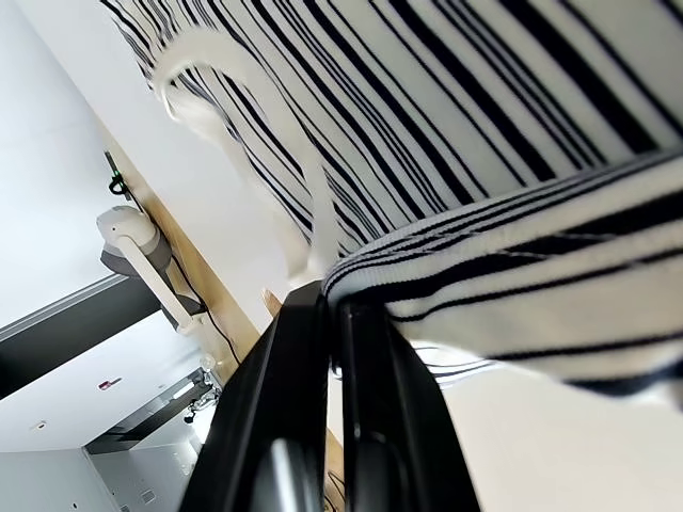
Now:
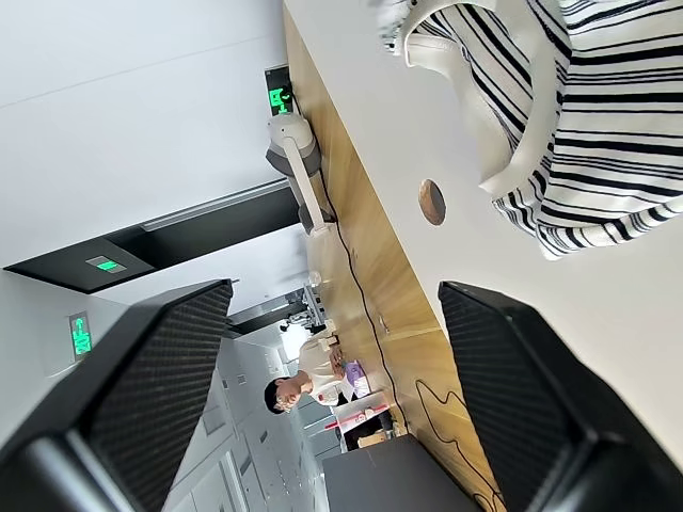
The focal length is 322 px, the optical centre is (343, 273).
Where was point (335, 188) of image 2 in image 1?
[194, 275]
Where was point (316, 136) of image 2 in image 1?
[159, 226]
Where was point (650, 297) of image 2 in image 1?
[480, 426]
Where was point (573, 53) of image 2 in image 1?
moved
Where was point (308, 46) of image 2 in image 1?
[119, 143]
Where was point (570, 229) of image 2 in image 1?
moved
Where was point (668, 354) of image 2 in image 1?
[516, 481]
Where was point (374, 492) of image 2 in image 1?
out of view
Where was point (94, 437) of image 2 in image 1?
on the gripper
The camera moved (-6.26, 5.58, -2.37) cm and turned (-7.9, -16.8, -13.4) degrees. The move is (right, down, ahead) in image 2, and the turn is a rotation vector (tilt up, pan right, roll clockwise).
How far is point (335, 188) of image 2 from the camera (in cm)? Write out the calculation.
Same point in image 1: (194, 275)
Lens distortion: small
With the camera's turn undone = (194, 275) rotated by (7.9, 16.8, 13.4) degrees = (304, 210)
Shift in x = 304 - 335 = -31 px
Pixels from centre = 304 - 343 = -39 px
Depth = (focal length * move right - pixels from centre * move ahead) / shift = (322 * (-6.26) - (-39) * (-2.37)) / (-31) = (-2015.72 - 92.43) / (-31) = -2108.15 / (-31) = 68.0 cm
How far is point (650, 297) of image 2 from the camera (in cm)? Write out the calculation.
Same point in image 1: (480, 426)
Lens distortion: small
With the camera's turn undone = (480, 426) rotated by (7.9, 16.8, 13.4) degrees = (554, 436)
Shift in y = 436 - 297 = 139 px
Pixels from centre = 436 - 273 = 163 px
Depth = (focal length * move down - pixels from centre * move ahead) / shift = (322 * 5.58 - 163 * (-2.37)) / 139 = (1796.76 - (-386.31)) / 139 = 2183.07 / 139 = 15.7 cm
